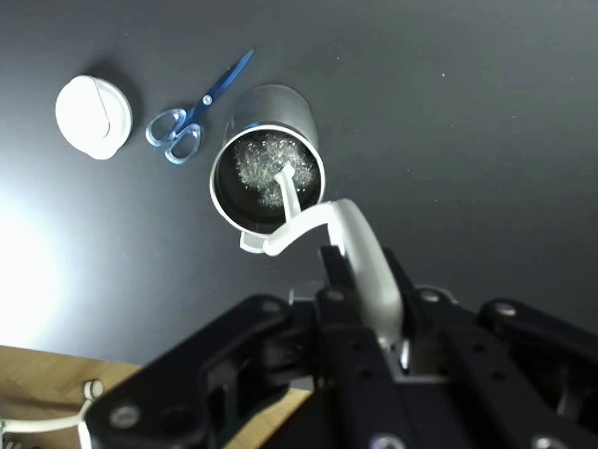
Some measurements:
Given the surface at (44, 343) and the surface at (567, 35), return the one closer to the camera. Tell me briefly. The surface at (567, 35), by the look of it.
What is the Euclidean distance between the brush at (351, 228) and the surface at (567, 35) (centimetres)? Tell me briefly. About 50.0 cm, straight-line.
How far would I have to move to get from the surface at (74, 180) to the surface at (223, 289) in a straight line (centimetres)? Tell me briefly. Somewhere around 24.3 cm.
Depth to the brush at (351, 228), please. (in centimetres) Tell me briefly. Roughly 16.2 cm from the viewpoint.
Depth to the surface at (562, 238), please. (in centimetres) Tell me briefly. 62.6 cm, roughly.
